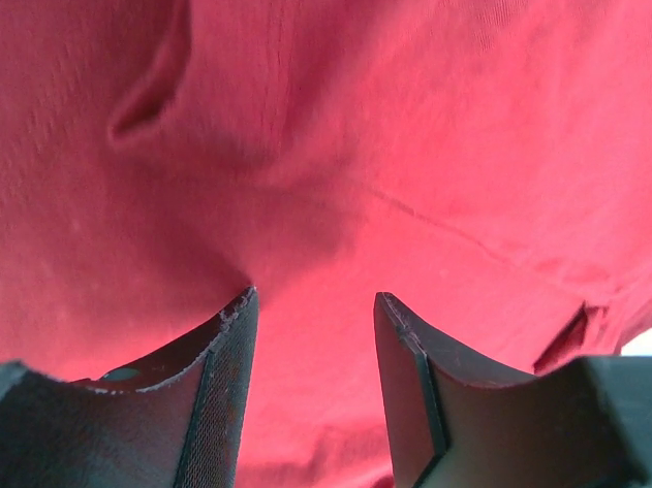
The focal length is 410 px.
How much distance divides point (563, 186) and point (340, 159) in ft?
0.45

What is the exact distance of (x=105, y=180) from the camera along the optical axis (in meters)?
0.10

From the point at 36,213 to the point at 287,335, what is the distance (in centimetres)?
10.5

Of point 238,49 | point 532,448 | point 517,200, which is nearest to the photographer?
point 532,448

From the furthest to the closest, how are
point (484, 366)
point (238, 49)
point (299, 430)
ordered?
point (299, 430) > point (238, 49) > point (484, 366)

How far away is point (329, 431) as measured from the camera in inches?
9.68

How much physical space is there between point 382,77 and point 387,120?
14 millimetres

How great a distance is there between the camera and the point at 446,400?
63mm

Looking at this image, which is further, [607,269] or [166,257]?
[607,269]

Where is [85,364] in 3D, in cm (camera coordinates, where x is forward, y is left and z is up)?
(13.3, 8.0, -4.0)

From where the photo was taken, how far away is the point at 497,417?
5.0 cm

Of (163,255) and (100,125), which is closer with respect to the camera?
(100,125)

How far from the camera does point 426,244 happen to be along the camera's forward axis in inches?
7.20

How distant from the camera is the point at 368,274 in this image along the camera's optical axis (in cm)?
17.7

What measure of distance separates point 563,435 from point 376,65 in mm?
106

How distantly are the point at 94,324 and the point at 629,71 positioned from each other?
240mm

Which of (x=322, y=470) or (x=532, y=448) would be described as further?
(x=322, y=470)

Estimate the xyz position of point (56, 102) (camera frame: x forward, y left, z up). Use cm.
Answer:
(8.8, 5.9, 3.1)

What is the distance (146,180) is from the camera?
0.351 ft

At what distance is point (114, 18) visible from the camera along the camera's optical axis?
8.4 centimetres

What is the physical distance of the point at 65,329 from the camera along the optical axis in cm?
12.2

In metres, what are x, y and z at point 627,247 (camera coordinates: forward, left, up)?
(0.304, -0.230, -0.002)

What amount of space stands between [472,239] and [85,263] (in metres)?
0.16
